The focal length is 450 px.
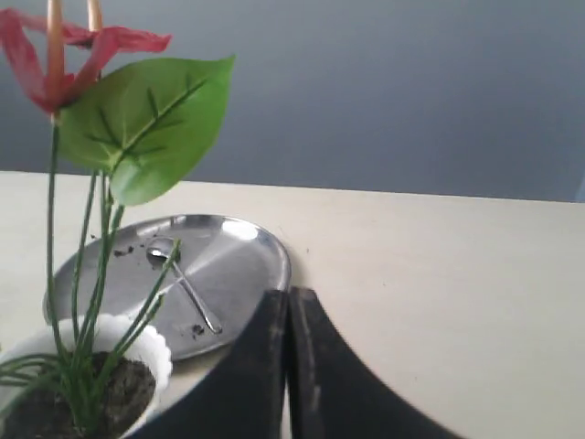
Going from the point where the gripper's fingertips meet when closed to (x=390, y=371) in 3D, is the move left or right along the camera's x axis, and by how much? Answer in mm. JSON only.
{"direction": "right", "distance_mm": 87}

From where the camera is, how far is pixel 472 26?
782mm

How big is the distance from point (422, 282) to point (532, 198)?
0.530 meters

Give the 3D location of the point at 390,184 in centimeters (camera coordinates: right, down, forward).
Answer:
(20.9, -3.2, 94.8)

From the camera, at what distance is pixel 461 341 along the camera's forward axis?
0.423m

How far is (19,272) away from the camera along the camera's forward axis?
535 mm

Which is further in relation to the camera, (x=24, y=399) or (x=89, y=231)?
(x=89, y=231)

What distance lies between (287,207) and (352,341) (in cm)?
27.0

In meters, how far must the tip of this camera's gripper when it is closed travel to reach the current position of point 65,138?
0.165

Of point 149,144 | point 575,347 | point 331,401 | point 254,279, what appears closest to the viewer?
point 331,401

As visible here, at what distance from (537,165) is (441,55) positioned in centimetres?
28.5

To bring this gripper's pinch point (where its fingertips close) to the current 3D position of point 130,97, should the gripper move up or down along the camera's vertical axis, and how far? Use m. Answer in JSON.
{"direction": "up", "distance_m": 0.086}

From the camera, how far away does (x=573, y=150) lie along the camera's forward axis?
84.6 cm

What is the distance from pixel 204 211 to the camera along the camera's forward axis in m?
0.654

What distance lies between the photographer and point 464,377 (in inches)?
15.29

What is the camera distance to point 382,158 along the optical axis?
0.926m

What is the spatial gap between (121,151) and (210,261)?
1.056 feet

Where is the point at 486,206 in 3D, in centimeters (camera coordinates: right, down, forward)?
(27.9, 0.9, 64.7)

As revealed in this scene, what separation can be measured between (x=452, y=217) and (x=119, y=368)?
1.532 ft

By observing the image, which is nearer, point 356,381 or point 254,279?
point 356,381

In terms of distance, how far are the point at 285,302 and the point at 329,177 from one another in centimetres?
86.7

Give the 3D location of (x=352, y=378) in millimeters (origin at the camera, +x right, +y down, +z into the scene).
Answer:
(10, 30, 76)

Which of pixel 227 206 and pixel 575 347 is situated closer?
pixel 575 347

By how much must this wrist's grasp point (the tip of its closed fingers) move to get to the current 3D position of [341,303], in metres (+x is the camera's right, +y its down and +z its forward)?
(0.053, 0.077, 0.353)

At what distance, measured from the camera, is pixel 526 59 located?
789 mm

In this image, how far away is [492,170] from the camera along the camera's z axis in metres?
0.893

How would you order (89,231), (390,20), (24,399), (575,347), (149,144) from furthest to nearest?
(390,20), (89,231), (575,347), (24,399), (149,144)
